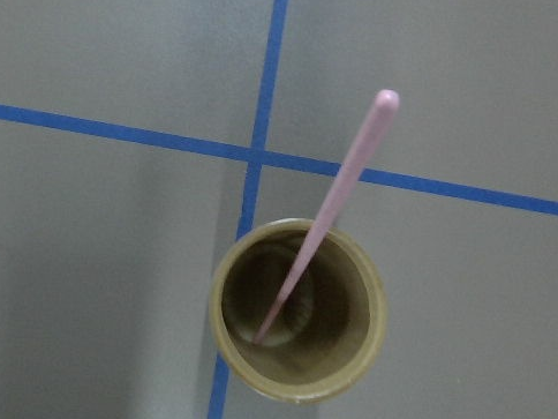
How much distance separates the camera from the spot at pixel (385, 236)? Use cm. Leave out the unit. 39
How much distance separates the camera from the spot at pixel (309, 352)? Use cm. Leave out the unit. 31
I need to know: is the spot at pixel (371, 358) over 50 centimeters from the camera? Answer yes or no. No
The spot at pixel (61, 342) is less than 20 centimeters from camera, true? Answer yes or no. No
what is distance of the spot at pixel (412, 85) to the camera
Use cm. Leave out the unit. 40
